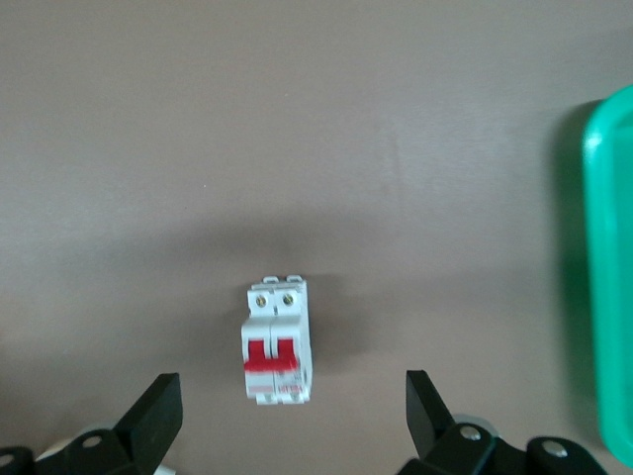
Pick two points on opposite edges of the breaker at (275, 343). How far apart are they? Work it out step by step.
Real size ≈ 8.9 cm
Opposite edges: (272, 276), (279, 402)
Apparent size = √((279 − 272)² + (402 − 276)²) = 126 px
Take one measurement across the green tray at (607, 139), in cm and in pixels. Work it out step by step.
Real size ≈ 23.2 cm
Opposite edges: (608, 99), (608, 446)
Apparent size = 446 − 99 = 347 px
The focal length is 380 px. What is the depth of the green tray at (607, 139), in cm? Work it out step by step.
Distance = focal length × real size ÷ apparent size = 380 × 23.2 ÷ 347 = 25.4 cm
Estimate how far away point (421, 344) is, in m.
0.288
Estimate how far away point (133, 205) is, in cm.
28.8
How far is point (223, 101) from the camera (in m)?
0.277
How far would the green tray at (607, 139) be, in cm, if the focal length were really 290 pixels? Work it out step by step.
Distance = focal length × real size ÷ apparent size = 290 × 23.2 ÷ 347 = 19.4 cm
